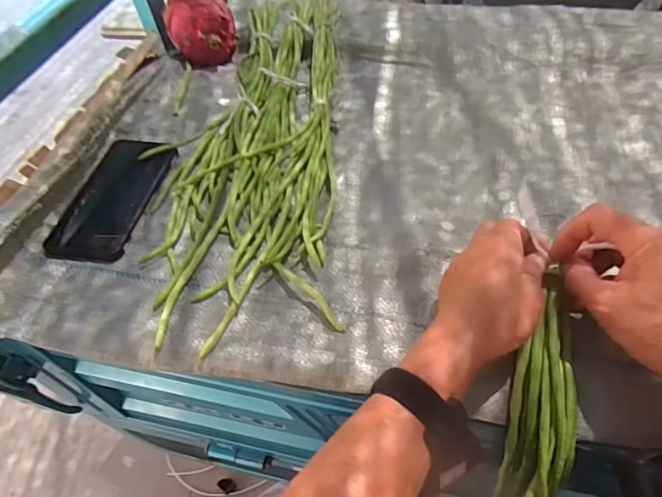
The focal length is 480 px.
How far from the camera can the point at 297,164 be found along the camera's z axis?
540 mm

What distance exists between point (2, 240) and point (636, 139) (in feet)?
2.19

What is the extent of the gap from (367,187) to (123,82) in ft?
1.14

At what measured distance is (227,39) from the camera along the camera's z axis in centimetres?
69.2

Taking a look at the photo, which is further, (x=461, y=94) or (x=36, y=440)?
(x=36, y=440)

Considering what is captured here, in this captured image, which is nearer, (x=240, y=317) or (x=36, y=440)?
(x=240, y=317)

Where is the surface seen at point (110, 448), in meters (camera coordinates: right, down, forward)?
(-0.554, 0.504, 1.230)

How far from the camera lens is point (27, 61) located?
0.52 m

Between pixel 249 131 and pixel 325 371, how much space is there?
32.5 cm

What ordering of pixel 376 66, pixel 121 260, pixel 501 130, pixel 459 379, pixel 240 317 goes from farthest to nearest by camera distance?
pixel 376 66
pixel 501 130
pixel 121 260
pixel 240 317
pixel 459 379

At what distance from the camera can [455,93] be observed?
631 mm

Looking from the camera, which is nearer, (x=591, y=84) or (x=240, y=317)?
(x=240, y=317)

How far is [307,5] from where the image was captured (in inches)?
28.85

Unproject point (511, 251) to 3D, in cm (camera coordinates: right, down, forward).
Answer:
(13.4, 0.2, 34.9)

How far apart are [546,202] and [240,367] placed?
33.9cm

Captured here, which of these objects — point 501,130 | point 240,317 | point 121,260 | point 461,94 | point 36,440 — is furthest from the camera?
point 36,440

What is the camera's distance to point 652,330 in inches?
11.93

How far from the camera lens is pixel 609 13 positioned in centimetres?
67.5

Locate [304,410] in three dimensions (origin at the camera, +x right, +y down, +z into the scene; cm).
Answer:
(-2.5, 16.0, 47.2)

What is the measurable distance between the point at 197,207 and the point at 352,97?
0.26 m

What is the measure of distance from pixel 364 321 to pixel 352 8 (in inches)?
22.11

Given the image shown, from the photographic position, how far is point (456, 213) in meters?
0.49

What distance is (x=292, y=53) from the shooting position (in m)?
0.68
